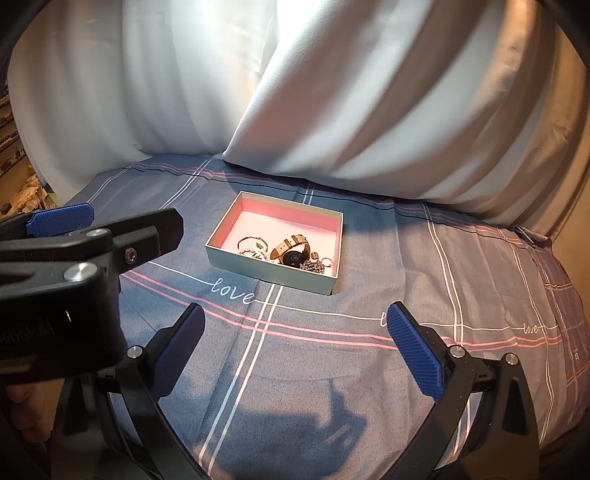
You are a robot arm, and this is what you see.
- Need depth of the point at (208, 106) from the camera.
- about 17.2 in
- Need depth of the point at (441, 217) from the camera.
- about 19.5 in
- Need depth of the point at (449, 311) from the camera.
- about 11.8 in
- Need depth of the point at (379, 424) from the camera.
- about 7.2 in
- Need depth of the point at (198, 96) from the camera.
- about 16.0 in
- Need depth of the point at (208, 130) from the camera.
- about 20.5 in
